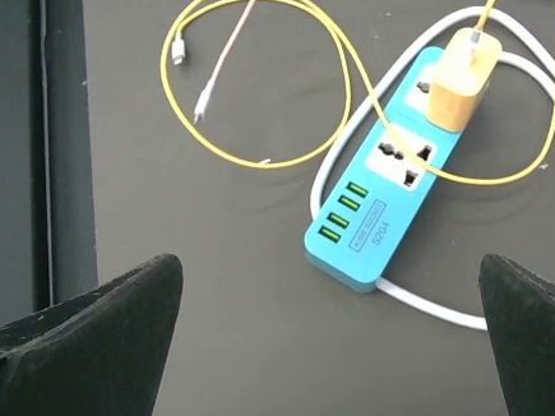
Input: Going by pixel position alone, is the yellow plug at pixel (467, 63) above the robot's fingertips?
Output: Yep.
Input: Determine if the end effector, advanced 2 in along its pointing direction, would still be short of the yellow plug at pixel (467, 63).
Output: Yep.
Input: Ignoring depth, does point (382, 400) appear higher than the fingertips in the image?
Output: Nope.
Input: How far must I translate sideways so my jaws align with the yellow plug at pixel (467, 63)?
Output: Around 71 mm to the right.
